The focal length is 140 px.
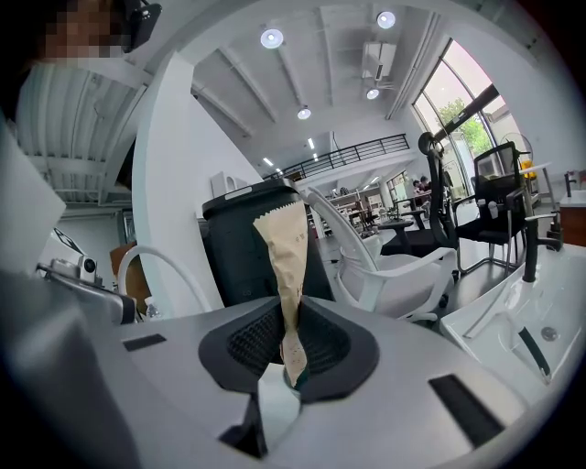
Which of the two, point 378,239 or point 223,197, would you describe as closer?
point 223,197

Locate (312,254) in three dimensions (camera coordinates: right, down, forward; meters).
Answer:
(0.088, 0.112, 0.650)

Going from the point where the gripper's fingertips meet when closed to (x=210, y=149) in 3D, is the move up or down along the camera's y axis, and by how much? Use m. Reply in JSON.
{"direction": "up", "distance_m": 1.388}

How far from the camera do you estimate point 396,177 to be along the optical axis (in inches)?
193.50

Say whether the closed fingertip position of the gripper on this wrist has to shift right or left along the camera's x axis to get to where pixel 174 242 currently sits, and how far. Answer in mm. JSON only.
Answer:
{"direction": "left", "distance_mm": 466}

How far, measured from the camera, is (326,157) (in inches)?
208.29

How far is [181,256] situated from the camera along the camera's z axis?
463 mm

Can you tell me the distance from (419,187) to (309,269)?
151.20 inches

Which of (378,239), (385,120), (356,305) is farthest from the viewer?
(385,120)

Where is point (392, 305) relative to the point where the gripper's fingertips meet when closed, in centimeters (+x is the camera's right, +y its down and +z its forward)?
(34.4, 20.5, 27.7)

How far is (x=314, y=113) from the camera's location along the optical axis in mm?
4263

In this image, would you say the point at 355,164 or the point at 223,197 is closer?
the point at 223,197

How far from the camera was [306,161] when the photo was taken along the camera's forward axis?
5332mm

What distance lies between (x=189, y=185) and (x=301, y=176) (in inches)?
209.54

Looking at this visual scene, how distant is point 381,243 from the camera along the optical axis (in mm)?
828

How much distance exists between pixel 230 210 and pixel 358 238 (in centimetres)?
54.7

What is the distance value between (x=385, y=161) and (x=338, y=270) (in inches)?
212.64

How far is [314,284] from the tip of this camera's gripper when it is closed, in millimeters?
577

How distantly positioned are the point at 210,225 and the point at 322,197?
1.893 ft

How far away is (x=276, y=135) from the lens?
16.160 feet

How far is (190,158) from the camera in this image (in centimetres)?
146.8

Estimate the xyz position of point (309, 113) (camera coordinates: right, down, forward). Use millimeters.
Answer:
(544, -4066, 3931)

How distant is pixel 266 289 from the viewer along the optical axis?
61.7 cm

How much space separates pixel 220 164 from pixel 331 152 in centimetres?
445.8

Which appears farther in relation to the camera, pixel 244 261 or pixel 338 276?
pixel 338 276

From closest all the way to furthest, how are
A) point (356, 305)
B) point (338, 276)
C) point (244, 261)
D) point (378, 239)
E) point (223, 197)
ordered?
point (356, 305)
point (223, 197)
point (244, 261)
point (338, 276)
point (378, 239)

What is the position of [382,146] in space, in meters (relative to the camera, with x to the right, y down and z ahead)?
(3.293, -3.164, 4.195)
